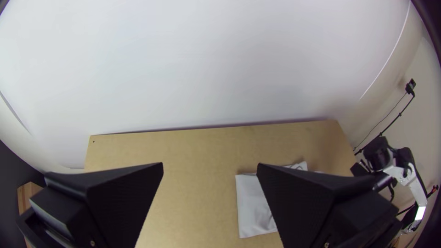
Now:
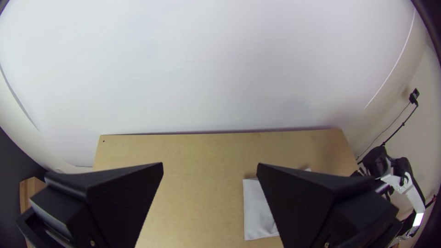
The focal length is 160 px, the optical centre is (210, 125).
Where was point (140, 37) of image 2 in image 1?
[122, 34]
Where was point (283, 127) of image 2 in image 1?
[277, 120]
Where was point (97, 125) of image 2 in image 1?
[86, 126]
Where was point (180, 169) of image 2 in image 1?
[171, 167]
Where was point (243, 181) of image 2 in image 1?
[236, 177]
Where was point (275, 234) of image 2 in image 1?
[272, 231]
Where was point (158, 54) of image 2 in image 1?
[141, 50]
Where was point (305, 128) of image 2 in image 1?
[299, 120]
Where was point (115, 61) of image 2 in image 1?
[99, 60]
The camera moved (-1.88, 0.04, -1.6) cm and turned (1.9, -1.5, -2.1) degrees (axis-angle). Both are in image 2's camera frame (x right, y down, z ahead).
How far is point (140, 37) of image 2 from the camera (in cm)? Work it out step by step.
In image 1: (122, 34)
Lens distortion: too large to triangulate
Depth ≈ 26.7 cm
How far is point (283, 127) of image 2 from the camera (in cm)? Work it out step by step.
In image 1: (277, 120)
Lens distortion: too large to triangulate
Depth ≈ 64.6 cm
